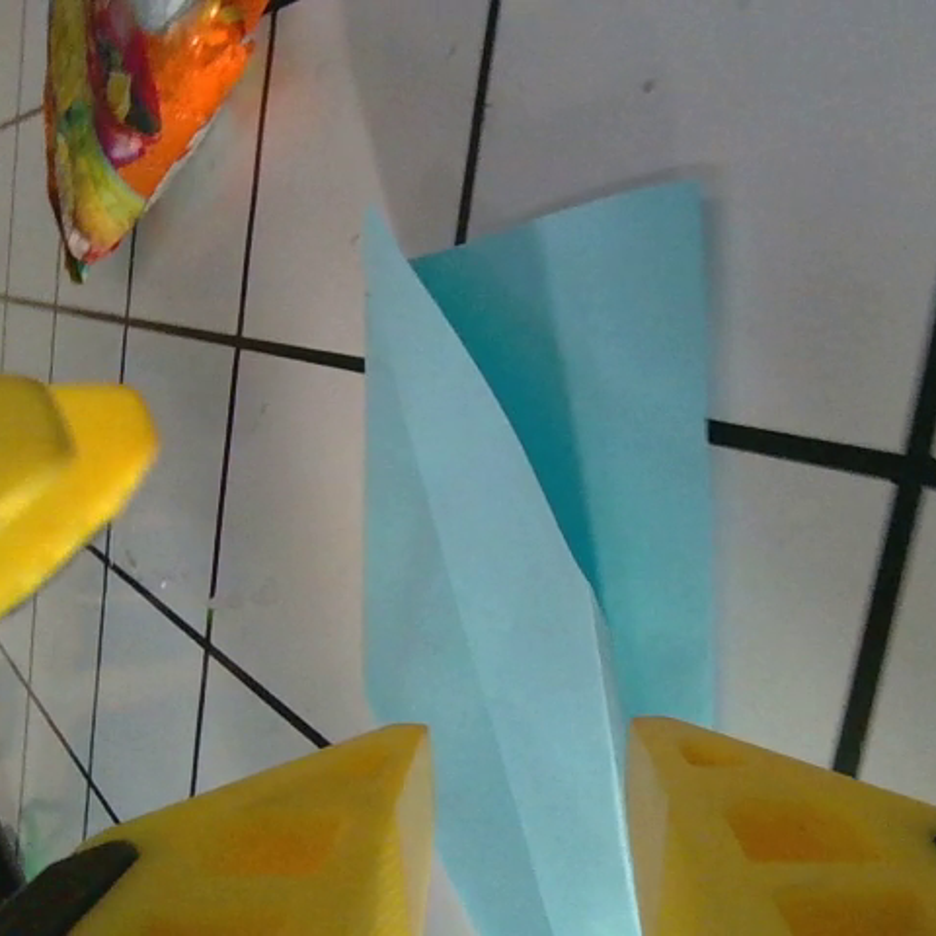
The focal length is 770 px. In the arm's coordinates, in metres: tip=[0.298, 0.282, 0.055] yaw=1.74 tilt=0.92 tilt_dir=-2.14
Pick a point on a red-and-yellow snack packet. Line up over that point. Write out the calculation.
Red-and-yellow snack packet: at (145, 102)
Spot straight below the gripper: (713, 706)
Gap right in the image ≈ -0.166 m
Gap up in the image ≈ 0.163 m
Image right, in the arm's axes = (cos(yaw), sin(yaw)) = (cos(1.74), sin(1.74)) = (-0.168, 0.986)
Image up, in the arm's axes = (-sin(yaw), cos(yaw)) = (-0.986, -0.168)
Move = gap right * image right + gap up * image up = -0.166 * (-0.168, 0.986) + 0.163 * (-0.986, -0.168) = (-0.133, -0.191) m
Goal = tip + move = (0.298, 0.282) + (-0.133, -0.191) = (0.165, 0.091) m
Length of the move = sqrt((-0.133)^2 + (-0.191)^2) = 0.233 m
Lined up to begin with (within 0.02 m)? 0.233 >= 0.02, so no
